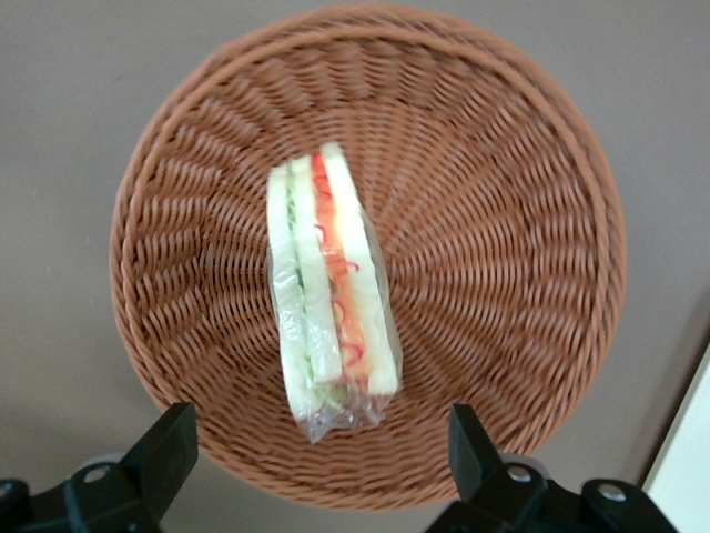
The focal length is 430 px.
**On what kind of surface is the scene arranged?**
The scene is arranged on a plain grey surface.

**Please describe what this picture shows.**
A wrapped sandwich lies in a round woven basket on a grey surface, with two black gripper fingers visible at the bottom edge.

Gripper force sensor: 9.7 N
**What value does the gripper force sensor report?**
9.7 N

**Please identify which of the spot at pixel <436, 59> and the spot at pixel <671, 408> is nearest the camera. Answer in JSON.**
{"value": "spot at pixel <436, 59>"}

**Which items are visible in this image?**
Sandwich, clear wrapping, wicker basket, black gripper fingers, white object

**If I'm looking through this camera, how far away is the basket @ <499, 222>? (in millimetres) Answer in JSON.**
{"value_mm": 280}

